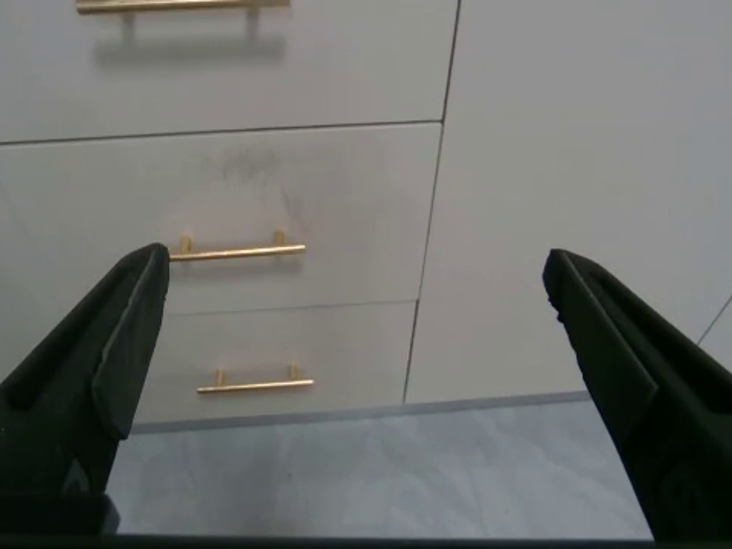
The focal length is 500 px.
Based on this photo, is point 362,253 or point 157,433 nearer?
point 362,253

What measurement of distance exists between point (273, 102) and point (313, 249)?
16.4 cm

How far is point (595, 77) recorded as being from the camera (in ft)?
1.450

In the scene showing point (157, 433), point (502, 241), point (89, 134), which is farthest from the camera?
point (157, 433)

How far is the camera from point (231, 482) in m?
0.737

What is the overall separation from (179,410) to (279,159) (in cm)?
43.6

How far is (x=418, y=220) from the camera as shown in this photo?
1.706 ft

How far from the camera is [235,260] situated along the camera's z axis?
0.518 metres

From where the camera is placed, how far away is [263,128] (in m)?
0.429

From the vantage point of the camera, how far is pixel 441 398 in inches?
30.29

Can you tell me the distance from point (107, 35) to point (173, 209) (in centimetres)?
16.0

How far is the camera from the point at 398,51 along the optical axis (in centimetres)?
39.9

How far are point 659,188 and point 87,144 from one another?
22.02 inches

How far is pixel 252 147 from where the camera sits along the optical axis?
0.434 metres

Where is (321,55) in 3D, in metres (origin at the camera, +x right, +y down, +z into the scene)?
(-0.036, -0.174, 0.392)

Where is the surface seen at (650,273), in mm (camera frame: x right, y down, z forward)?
(346, -1, 636)

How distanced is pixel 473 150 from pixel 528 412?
51.9 cm

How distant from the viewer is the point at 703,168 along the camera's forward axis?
532 millimetres

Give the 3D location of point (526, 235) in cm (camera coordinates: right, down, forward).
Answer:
(17.5, -4.3, 56.2)

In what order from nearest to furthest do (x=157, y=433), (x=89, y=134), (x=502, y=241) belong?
(x=89, y=134), (x=502, y=241), (x=157, y=433)

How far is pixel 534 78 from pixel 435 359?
0.388m

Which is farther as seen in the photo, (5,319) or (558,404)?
(558,404)
